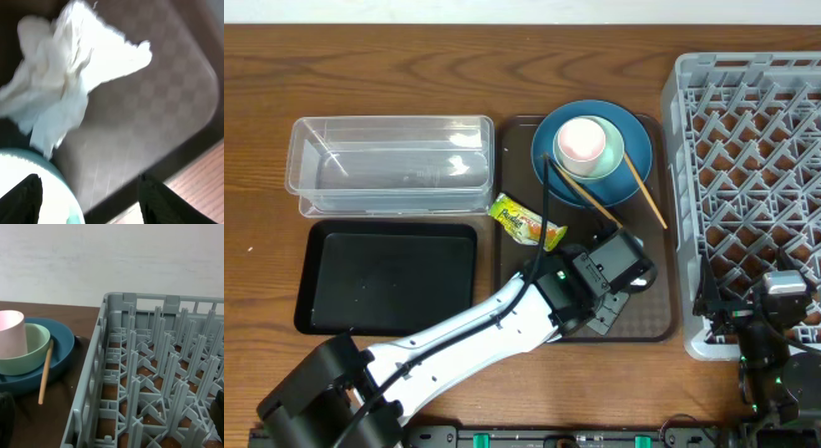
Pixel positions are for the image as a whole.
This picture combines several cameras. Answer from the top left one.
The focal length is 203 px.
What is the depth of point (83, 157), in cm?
17.6
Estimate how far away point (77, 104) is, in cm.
13.9
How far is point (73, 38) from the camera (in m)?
0.138
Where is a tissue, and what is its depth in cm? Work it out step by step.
Location: (68, 74)
Endpoints: (17, 124), (102, 20)
Apparent size = √((102 - 17)² + (124 - 20)²) = 134 px
Actual size ≈ 10.3 cm
Depth = focal length × actual size / apparent size = 203 × 10.3 / 134 = 15.6 cm
